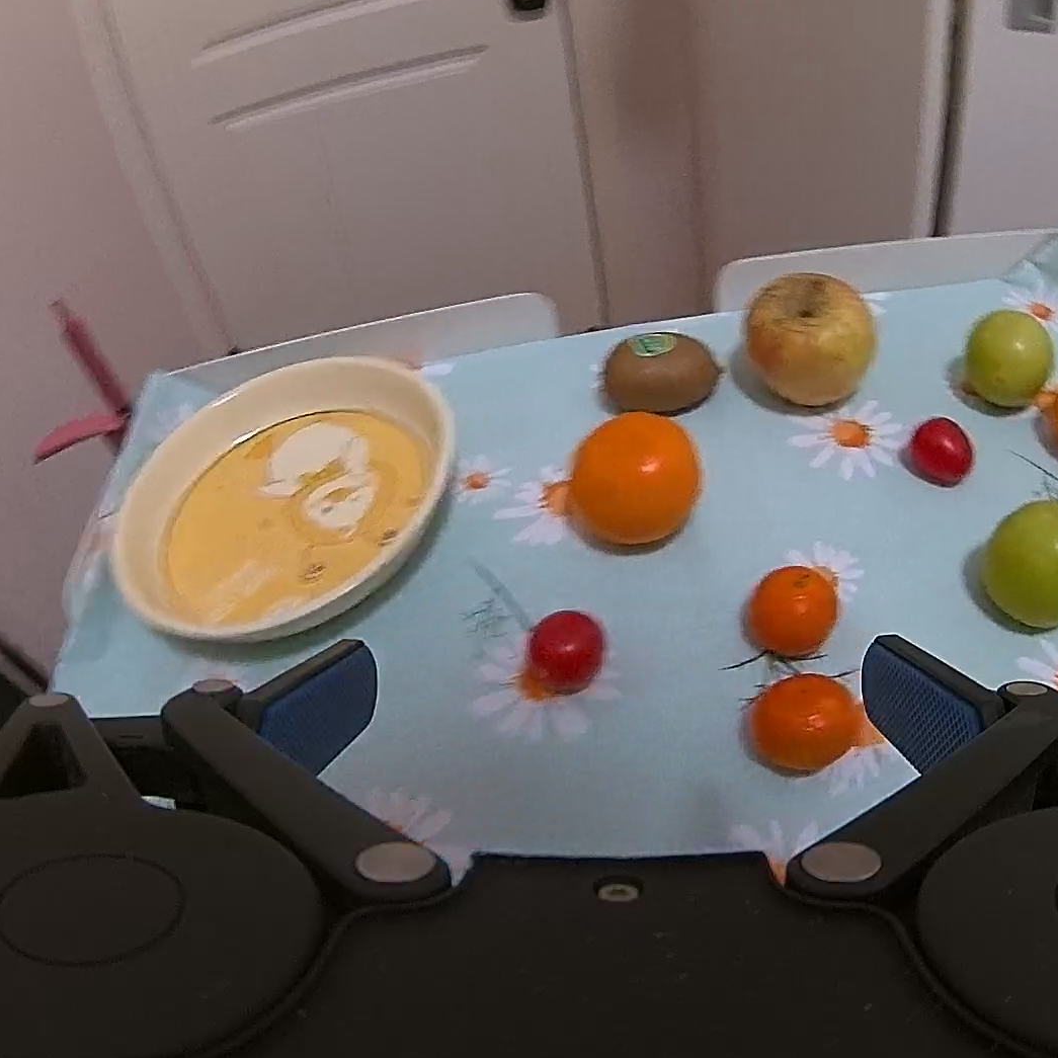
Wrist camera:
How wide does the tomato measure?

3.2 centimeters

Depth comparison between the tomato and the mandarin: which is farther?

the tomato

